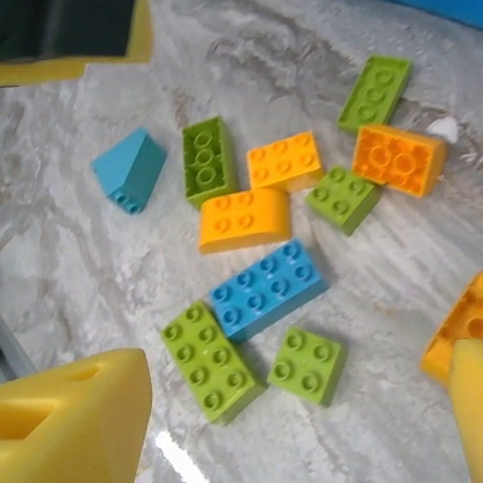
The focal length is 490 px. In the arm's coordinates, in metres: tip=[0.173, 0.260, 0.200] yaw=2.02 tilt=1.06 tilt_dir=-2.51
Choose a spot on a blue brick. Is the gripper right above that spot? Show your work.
Blue brick: at (284, 281)
Spot straight below the gripper: (413, 452)
Offset right in the picture ≈ -0.057 m
Offset up in the picture ≈ 0.087 m
Picture right, in the arm's axes = (cos(yaw), sin(yaw)) = (cos(2.02), sin(2.02)) = (-0.434, 0.901)
Picture up, in the arm's axes = (-sin(yaw), cos(yaw)) = (-0.901, -0.434)
Move = offset right × picture right + offset up × picture up = -0.057 × (-0.434, 0.901) + 0.087 × (-0.901, -0.434) = (-0.054, -0.089) m
Target = tip + move = (0.173, 0.260) + (-0.054, -0.089) = (0.119, 0.171) m
Length of the move = √((-0.054)² + (-0.089)²) = 0.104 m
Lined up (within 0.02 m)? 0.104 ≥ 0.02, so no
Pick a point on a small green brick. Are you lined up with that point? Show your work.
Small green brick: at (225, 388)
Spot straight below the gripper: (413, 452)
Offset right in the picture ≈ -0.093 m
Offset up in the picture ≈ 0.033 m
Picture right, in the arm's axes = (cos(yaw), sin(yaw)) = (cos(2.02), sin(2.02)) = (-0.434, 0.901)
Picture up, in the arm's axes = (-sin(yaw), cos(yaw)) = (-0.901, -0.434)
Move = offset right × picture right + offset up × picture up = -0.093 × (-0.434, 0.901) + 0.033 × (-0.901, -0.434) = (0.011, -0.098) m
Target = tip + move = (0.173, 0.260) + (0.011, -0.098) = (0.184, 0.162) m
Length of the move = √(0.011² + (-0.098)²) = 0.099 m
Lined up (within 0.02 m)? 0.099 ≥ 0.02, so no
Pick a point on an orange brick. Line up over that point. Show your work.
Orange brick: at (399, 159)
Spot straight below the gripper: (413, 452)
Offset right in the picture ≈ 0.017 m (measured parallel to the ground, though from here the point appears left of the landing spot)
Offset up in the picture ≈ 0.153 m
Picture right, in the arm's axes = (cos(yaw), sin(yaw)) = (cos(2.02), sin(2.02)) = (-0.434, 0.901)
Picture up, in the arm's axes = (-sin(yaw), cos(yaw)) = (-0.901, -0.434)
Move = offset right × picture right + offset up × picture up = 0.017 × (-0.434, 0.901) + 0.153 × (-0.901, -0.434) = (-0.145, -0.051) m
Target = tip + move = (0.173, 0.260) + (-0.145, -0.051) = (0.028, 0.209) m
Length of the move = √((-0.145)² + (-0.051)²) = 0.154 m
Lined up before the move (within 0.02 m)? 0.154 ≥ 0.02, so no
